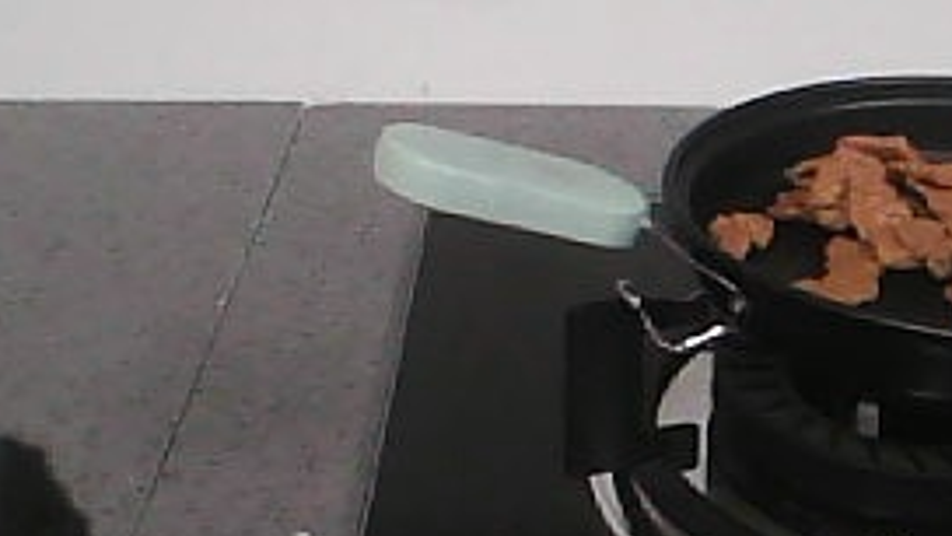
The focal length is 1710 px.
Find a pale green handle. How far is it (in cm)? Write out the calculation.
Pixel: (456, 173)
Edge pixels: (374, 154), (644, 216)
Span in the image = √((644 - 374)² + (216 - 154)²) = 277 px
Actual span ≈ 6.3 cm
Distance = focal length · actual span / span in the image = 1710 · 6.3 / 277 = 38.9 cm
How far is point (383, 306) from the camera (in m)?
0.57
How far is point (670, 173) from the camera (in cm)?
44.9
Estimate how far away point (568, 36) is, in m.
0.71
